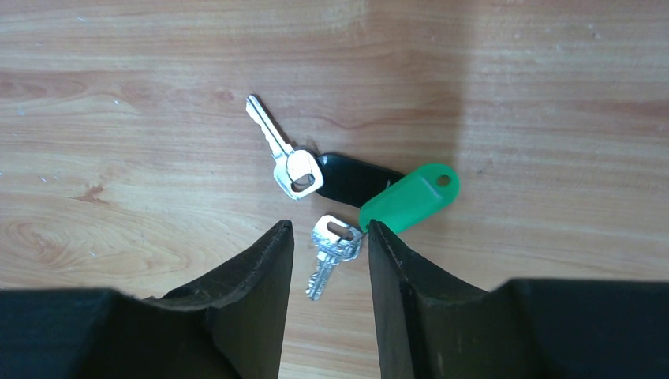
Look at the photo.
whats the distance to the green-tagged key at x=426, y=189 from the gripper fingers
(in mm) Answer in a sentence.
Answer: That's about 49 mm.
